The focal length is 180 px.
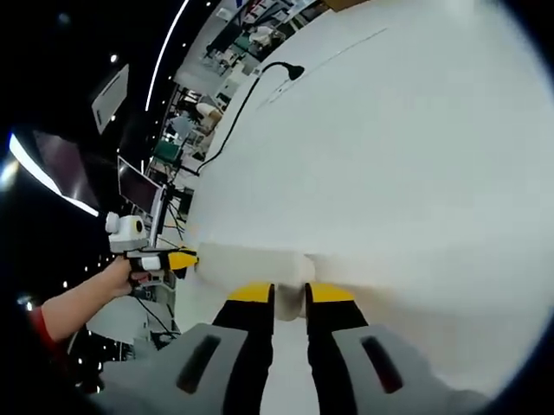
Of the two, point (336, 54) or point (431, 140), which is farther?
point (336, 54)

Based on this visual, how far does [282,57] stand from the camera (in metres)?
0.483

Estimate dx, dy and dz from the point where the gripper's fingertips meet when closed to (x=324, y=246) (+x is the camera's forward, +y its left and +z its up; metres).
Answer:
(0.018, -0.019, 0.018)

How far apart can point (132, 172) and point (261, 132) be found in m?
0.592

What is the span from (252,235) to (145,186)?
63.4 cm

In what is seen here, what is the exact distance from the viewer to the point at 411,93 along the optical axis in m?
0.119

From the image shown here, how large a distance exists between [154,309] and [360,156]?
17.927ft

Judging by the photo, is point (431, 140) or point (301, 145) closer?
point (431, 140)

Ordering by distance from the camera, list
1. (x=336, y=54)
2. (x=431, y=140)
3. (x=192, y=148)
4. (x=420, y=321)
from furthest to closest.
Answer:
1. (x=192, y=148)
2. (x=336, y=54)
3. (x=431, y=140)
4. (x=420, y=321)

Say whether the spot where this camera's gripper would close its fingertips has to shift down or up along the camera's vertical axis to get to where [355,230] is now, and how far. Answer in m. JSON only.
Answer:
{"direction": "up", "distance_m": 0.034}

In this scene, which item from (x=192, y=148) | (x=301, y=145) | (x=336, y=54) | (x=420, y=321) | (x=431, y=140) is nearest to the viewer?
(x=420, y=321)

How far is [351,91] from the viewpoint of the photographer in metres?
0.181

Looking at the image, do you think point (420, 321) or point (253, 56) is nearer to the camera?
point (420, 321)

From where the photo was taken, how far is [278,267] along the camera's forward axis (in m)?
0.125

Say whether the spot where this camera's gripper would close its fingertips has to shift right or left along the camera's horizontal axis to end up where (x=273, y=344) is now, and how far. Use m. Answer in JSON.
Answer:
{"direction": "left", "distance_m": 0.024}

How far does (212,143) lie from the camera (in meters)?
0.710

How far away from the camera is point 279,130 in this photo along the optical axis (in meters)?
0.277

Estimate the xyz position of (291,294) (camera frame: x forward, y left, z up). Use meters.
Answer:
(0.112, -0.003, -0.062)

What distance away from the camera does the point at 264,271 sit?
13.2cm

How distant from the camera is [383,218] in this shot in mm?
116

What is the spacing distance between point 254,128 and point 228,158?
105 mm

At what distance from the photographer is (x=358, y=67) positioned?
185mm

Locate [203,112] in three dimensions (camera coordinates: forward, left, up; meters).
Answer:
(1.882, 1.013, 1.084)

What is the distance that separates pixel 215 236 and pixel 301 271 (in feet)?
0.843

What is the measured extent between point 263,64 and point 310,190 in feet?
2.621

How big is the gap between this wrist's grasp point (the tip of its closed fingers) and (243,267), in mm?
57

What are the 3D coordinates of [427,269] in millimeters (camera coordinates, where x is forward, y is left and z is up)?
(81, -84, -41)
